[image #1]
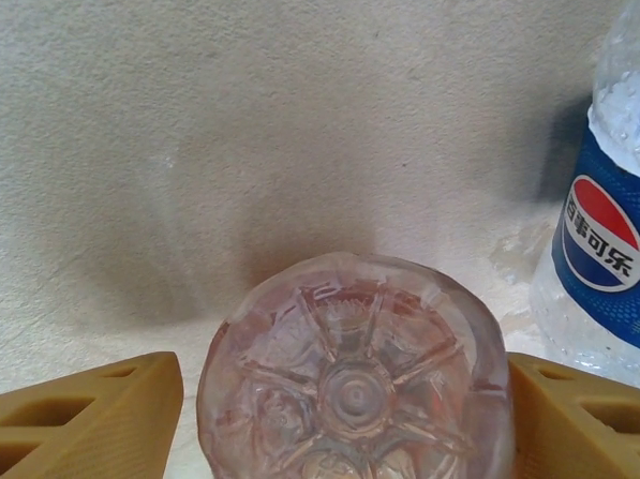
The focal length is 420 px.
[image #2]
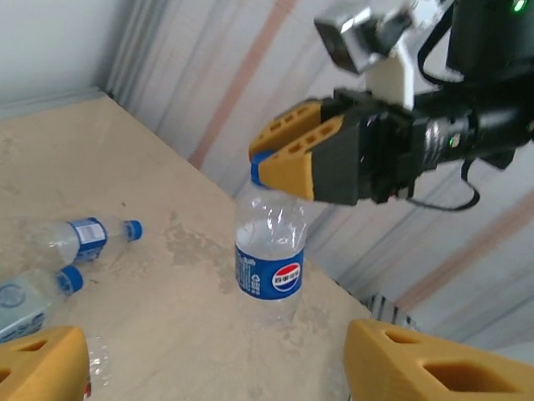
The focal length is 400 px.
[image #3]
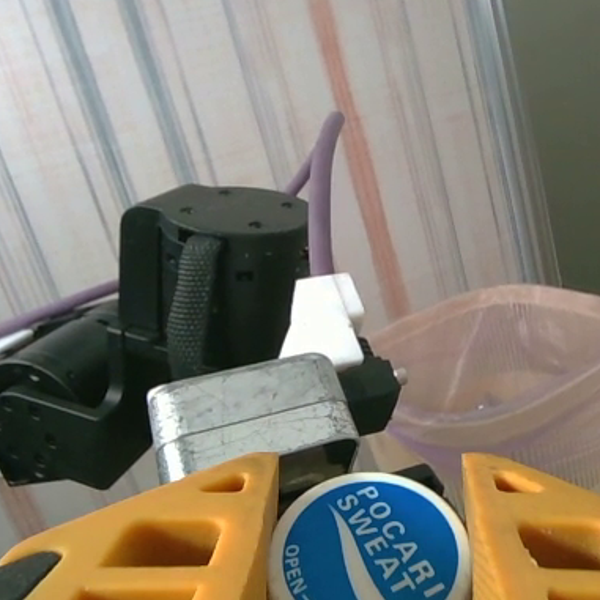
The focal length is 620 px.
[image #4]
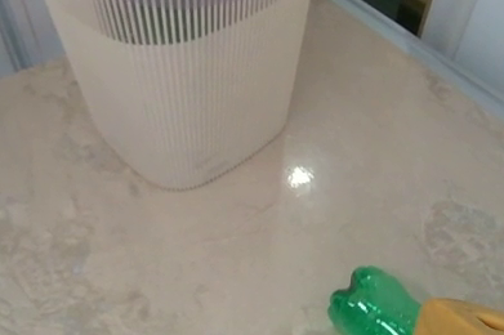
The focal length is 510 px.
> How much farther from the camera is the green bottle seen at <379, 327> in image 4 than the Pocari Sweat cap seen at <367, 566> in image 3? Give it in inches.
11.5 inches
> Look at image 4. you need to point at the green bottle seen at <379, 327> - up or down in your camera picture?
down
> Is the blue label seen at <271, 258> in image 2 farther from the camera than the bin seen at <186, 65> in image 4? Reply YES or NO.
NO
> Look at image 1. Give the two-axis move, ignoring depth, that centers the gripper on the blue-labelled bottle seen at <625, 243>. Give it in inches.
right 2.3 inches; up 1.2 inches
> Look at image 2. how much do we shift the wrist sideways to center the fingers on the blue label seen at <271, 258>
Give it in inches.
right 1.8 inches
